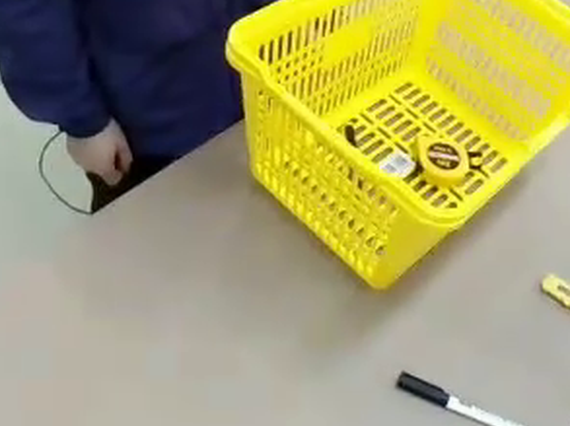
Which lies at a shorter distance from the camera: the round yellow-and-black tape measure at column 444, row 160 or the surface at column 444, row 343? the surface at column 444, row 343
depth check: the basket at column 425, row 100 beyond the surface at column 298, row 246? yes
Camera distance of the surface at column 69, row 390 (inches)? Its depth is about 23.0 inches.
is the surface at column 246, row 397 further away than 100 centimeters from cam no
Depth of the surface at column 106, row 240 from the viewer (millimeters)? It's 674 millimeters away.
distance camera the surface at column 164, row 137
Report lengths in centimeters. About 87.4 centimeters.
